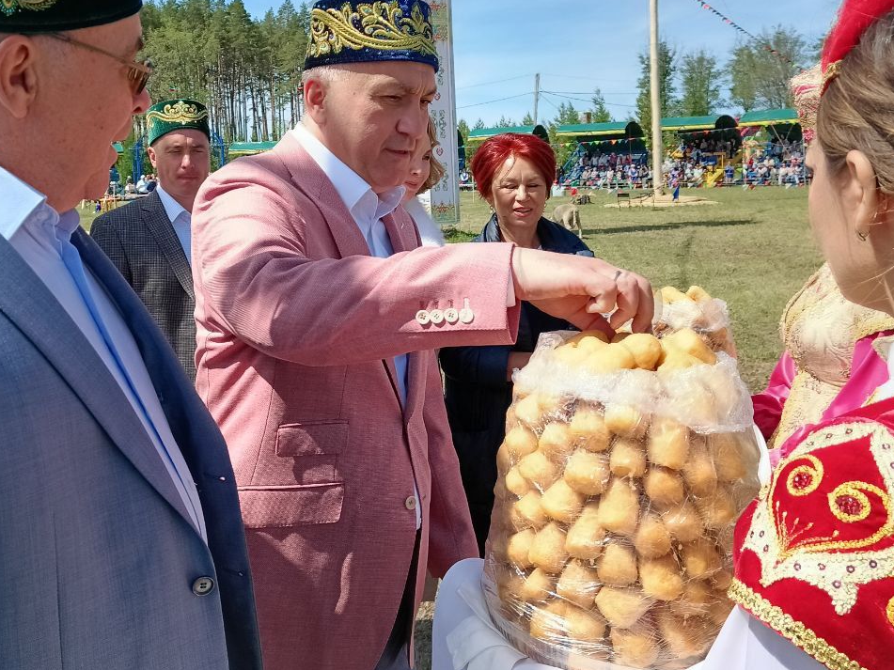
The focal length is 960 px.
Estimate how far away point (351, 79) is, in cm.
131.2
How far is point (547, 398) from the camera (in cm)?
93.7
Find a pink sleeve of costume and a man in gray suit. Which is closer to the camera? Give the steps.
Pink sleeve of costume: at (774, 397), depth ≈ 156.9 cm
Man in gray suit: at (164, 223), depth ≈ 227.2 cm
Depths: 156.9 < 227.2
Closer to the camera: pink sleeve of costume
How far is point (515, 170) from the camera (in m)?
2.144
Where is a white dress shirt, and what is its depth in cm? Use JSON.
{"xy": [54, 274], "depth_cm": 86.7}
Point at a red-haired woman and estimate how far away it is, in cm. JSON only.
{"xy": [494, 366], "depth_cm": 177.5}
